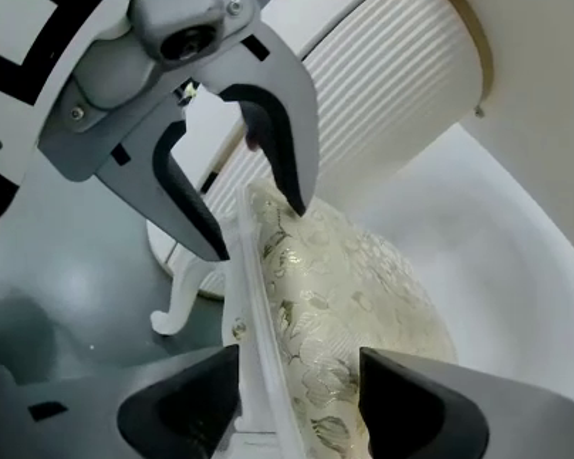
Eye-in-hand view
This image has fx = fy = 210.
Say the depth of the spot at [326, 172]. (Unit: cm)
Answer: 30.2 centimetres
What's the camera depth reading for the spot at [164, 225] in cm?
Answer: 10.4 centimetres
Along the viewing direction, how far away is the spot at [438, 176] in cm?
Answer: 55.2 centimetres
So is the spot at [193, 338] further from the camera than 20 centimetres, would you say?
Answer: yes
Which is closer to where the photo was taken from, the spot at [243, 142] or the spot at [299, 199]?
Answer: the spot at [299, 199]
